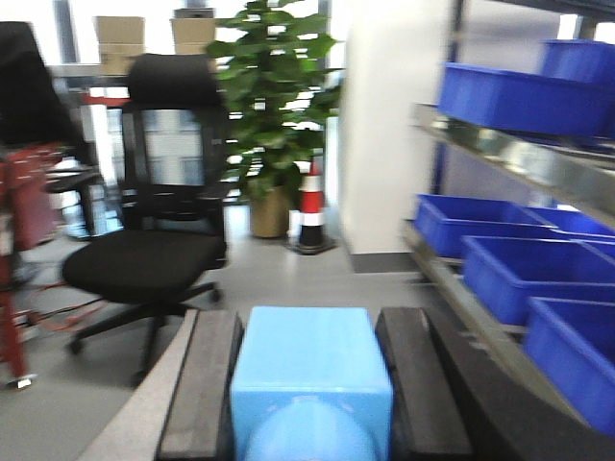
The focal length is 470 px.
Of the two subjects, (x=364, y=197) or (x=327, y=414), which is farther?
(x=364, y=197)

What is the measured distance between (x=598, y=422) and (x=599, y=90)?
3.201 ft

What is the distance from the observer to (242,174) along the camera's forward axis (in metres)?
2.541

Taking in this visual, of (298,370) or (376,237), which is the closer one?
(298,370)

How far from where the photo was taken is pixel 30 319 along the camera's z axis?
6.104 feet

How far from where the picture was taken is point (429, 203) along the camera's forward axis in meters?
2.021

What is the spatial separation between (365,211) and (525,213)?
681 mm

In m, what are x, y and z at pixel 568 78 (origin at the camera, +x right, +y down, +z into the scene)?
(0.901, -0.478, 1.654)

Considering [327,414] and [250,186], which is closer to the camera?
[327,414]

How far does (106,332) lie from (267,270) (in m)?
0.809

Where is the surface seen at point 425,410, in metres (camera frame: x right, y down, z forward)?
(0.020, 0.033, 0.081)

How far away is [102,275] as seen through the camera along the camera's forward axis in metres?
1.562

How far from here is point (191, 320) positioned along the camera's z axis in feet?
0.344

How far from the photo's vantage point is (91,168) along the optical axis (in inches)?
75.57

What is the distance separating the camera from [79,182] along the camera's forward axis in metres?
1.745

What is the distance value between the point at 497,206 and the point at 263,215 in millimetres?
1249

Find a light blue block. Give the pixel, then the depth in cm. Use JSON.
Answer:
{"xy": [310, 354], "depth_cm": 9.4}

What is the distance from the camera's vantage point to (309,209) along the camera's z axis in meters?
2.572
